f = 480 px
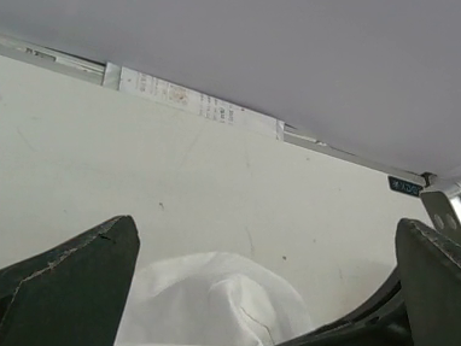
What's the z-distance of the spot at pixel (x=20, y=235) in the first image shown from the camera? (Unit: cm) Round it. 57 centimetres
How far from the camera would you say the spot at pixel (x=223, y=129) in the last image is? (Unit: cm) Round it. 79 centimetres
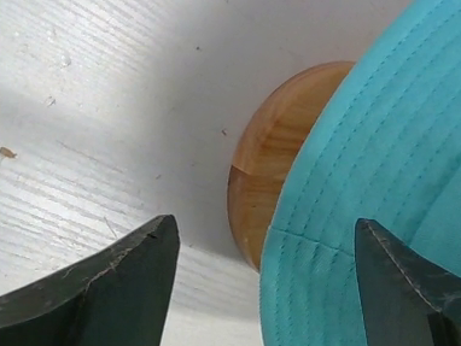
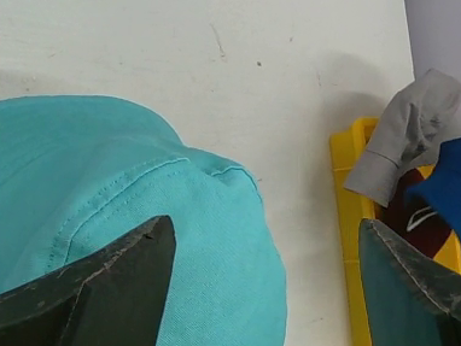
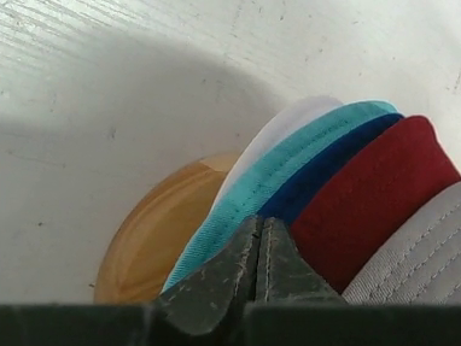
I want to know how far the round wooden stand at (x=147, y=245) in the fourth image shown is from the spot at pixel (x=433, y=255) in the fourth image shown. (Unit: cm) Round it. 15 centimetres
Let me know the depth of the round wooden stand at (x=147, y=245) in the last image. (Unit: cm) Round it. 25 centimetres
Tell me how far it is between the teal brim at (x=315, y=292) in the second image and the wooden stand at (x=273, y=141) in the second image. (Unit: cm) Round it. 11 centimetres
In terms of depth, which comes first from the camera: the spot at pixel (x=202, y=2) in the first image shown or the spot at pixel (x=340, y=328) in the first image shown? The spot at pixel (x=340, y=328) in the first image shown
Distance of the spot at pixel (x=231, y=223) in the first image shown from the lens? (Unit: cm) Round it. 71 centimetres
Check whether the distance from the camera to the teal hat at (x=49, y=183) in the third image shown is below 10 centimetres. No
